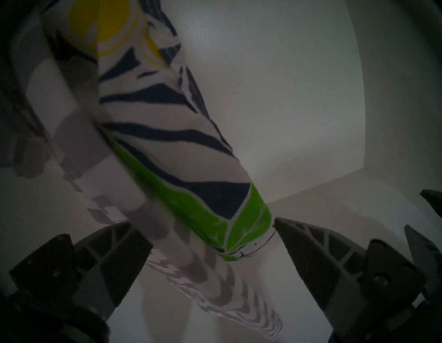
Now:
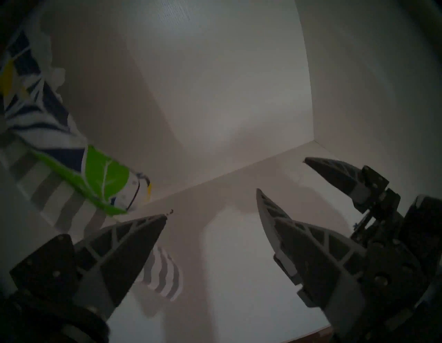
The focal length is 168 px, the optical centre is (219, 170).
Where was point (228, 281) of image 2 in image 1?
[302, 325]
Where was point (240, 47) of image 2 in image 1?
[304, 71]
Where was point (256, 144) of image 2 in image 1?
[309, 171]
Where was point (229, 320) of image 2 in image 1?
out of view
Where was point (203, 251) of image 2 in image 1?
[266, 293]
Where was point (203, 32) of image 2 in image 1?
[270, 54]
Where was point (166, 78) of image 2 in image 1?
[227, 98]
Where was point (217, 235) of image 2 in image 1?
[280, 274]
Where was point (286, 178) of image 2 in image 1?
[345, 208]
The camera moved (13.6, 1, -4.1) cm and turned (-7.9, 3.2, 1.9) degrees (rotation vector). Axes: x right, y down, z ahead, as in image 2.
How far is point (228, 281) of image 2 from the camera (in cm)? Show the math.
Match in image 1: (302, 325)
Lens distortion: too large to triangulate
Depth by eye ≈ 35.2 cm
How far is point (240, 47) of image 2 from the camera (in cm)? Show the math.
Match in image 1: (304, 71)
Lens distortion: too large to triangulate
Depth by eye ≈ 42.3 cm
